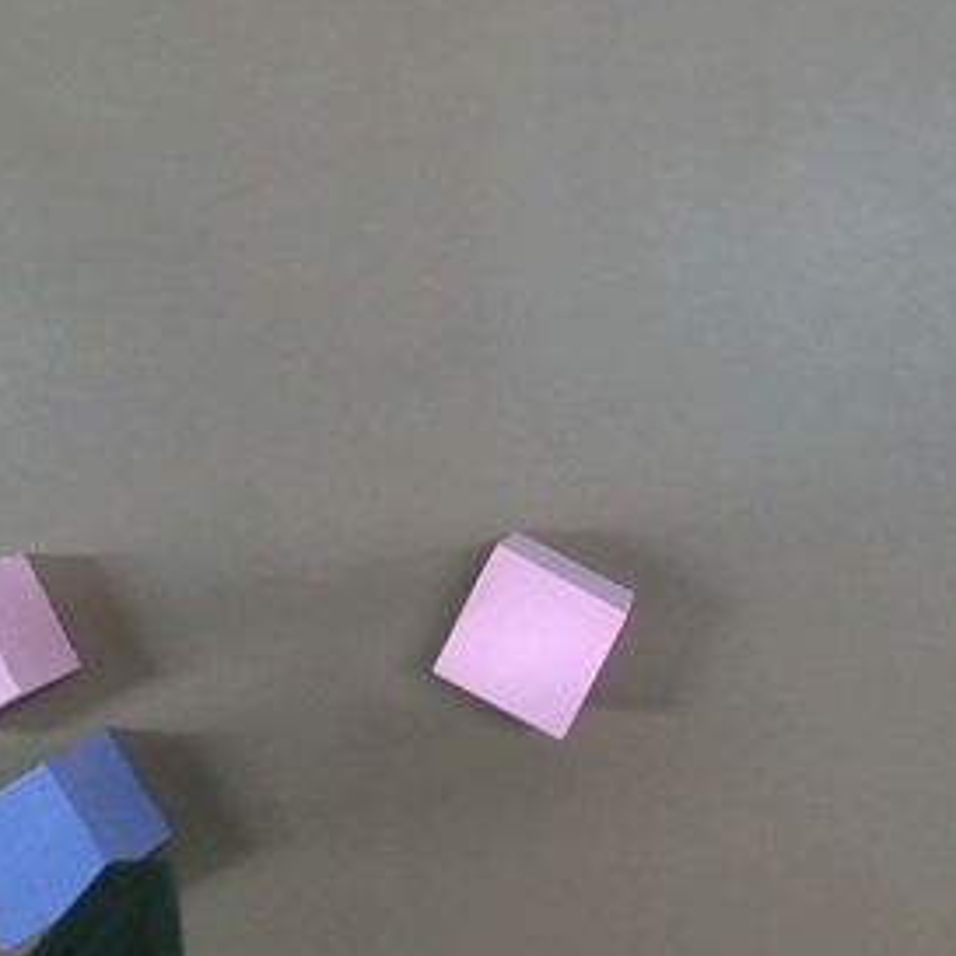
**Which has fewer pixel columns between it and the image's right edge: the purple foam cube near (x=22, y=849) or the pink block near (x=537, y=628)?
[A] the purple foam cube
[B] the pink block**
B

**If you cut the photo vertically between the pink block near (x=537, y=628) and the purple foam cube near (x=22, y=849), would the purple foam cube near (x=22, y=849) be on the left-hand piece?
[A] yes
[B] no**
A

